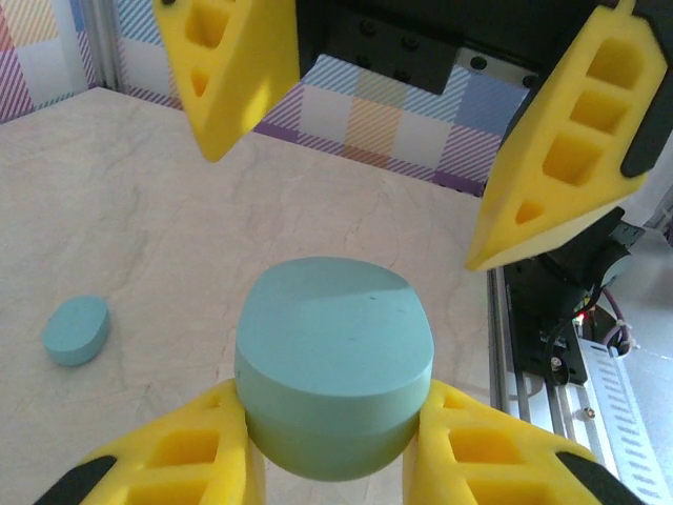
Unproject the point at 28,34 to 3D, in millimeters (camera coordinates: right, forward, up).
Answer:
(-459, 622, 334)

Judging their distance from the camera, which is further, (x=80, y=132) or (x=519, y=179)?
(x=80, y=132)

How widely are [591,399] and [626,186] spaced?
0.390m

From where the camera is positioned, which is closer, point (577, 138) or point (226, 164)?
point (577, 138)

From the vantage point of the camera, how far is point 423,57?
146mm

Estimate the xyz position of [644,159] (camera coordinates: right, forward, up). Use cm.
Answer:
(6.7, 8.8, 2.0)

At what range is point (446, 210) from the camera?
2.019ft

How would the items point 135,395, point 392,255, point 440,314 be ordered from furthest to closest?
1. point 392,255
2. point 440,314
3. point 135,395

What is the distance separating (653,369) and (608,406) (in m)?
0.098

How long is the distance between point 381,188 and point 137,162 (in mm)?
353

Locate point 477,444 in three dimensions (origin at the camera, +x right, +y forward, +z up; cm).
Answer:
(2.4, 6.8, -3.2)

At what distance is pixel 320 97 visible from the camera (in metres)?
0.724

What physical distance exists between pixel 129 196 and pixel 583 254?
0.505 meters

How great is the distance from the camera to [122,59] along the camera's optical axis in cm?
77.5

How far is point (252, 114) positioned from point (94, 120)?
2.125 feet

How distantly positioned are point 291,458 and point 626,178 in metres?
0.089

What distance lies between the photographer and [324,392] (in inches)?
2.53

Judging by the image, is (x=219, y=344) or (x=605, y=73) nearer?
(x=605, y=73)

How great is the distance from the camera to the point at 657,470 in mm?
349

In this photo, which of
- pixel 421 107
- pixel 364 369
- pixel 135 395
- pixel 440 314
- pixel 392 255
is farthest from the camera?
pixel 421 107

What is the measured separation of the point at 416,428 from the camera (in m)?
0.075

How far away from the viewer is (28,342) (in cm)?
33.9

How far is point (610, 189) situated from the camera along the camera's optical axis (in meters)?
0.088
